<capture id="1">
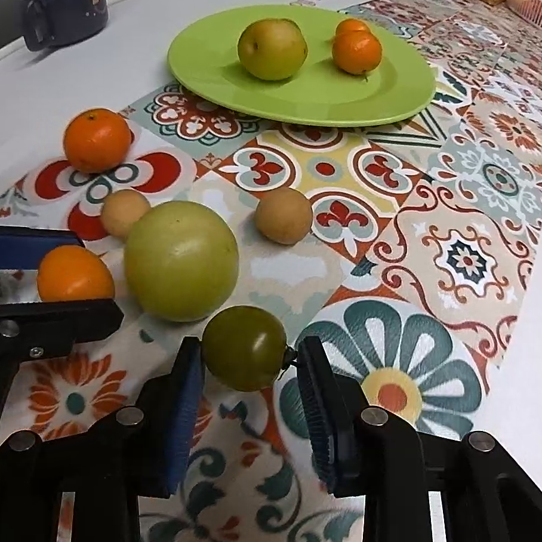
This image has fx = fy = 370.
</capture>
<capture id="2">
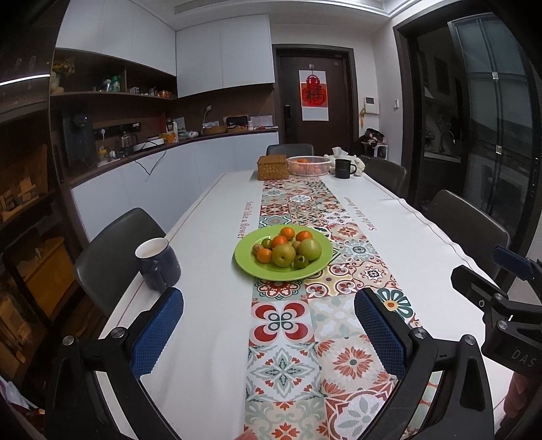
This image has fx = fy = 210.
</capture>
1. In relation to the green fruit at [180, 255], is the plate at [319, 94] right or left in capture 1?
Right
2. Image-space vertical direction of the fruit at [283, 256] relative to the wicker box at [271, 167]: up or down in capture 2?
Down
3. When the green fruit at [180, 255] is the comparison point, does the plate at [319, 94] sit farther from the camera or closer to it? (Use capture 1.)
Farther
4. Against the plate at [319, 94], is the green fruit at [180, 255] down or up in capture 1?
Down
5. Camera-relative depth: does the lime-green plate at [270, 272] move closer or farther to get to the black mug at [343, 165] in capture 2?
Farther
